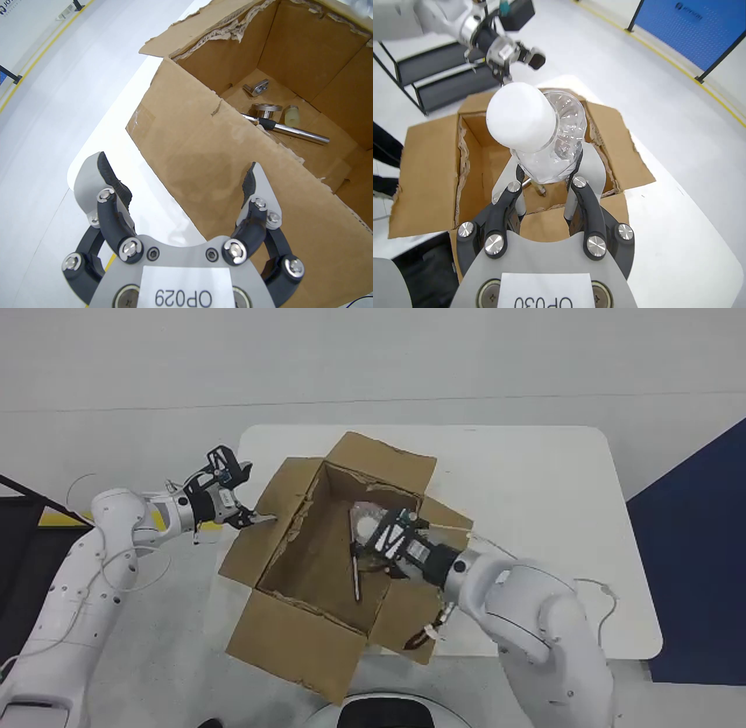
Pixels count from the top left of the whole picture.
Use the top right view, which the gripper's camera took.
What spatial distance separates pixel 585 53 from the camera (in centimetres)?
180.2

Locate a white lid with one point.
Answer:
(535, 128)

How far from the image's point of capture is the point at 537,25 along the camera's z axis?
6.621 ft

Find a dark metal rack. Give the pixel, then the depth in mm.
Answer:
(451,89), 1313 mm

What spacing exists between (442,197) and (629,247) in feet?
0.960

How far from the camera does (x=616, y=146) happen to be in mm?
324

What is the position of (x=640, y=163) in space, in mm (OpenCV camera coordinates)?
(221, 27, 331)

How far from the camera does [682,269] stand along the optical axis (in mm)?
348

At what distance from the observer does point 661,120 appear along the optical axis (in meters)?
1.429

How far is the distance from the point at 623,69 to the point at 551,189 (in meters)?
2.037

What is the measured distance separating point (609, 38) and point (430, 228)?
2907 mm

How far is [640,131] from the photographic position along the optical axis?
133.2 cm

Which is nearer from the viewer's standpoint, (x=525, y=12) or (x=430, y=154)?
(x=525, y=12)

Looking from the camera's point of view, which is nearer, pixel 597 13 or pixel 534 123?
pixel 534 123

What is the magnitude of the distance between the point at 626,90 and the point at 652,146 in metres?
0.728

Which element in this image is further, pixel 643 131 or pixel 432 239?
pixel 643 131

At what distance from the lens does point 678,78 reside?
1.848 m

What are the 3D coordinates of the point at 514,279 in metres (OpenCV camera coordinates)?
(-0.014, 0.051, 0.055)

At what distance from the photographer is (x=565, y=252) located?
2.40 inches
